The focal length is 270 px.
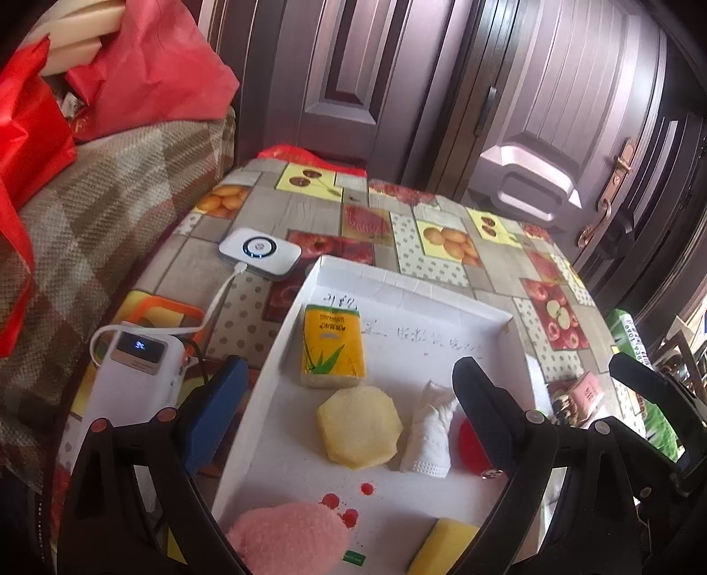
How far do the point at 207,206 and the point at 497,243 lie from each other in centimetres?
55.1

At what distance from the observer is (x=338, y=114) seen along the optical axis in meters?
0.67

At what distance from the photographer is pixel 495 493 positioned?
0.565ft

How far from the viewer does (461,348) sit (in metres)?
0.29

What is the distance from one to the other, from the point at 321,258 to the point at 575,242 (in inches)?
44.79

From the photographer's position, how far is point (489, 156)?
70.3cm

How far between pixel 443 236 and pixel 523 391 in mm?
306

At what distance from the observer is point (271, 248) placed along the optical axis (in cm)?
32.1

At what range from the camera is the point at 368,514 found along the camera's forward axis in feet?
0.51

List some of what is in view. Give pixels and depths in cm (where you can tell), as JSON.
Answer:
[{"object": "white power bank", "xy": [137, 376], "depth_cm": 15.3}, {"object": "white tray", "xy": [416, 288], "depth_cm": 30.0}, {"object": "rolled white cloth", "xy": [430, 431], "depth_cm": 18.4}, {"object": "pink plush", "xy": [290, 538]}, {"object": "pale octagonal sponge", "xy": [359, 427], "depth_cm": 18.5}, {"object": "yellow tissue pack", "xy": [332, 347], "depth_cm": 22.4}]

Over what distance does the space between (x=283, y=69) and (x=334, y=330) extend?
0.76m

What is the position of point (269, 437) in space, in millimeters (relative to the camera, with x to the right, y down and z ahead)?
(-63, 116, 185)

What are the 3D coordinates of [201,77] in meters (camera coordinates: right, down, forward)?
(-0.250, -0.359, 0.303)

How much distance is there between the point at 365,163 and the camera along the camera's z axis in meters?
0.77

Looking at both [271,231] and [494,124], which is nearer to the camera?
[271,231]

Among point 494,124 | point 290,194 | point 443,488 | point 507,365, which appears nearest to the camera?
point 443,488

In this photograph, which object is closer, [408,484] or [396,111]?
[408,484]

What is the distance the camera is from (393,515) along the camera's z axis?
0.514 ft
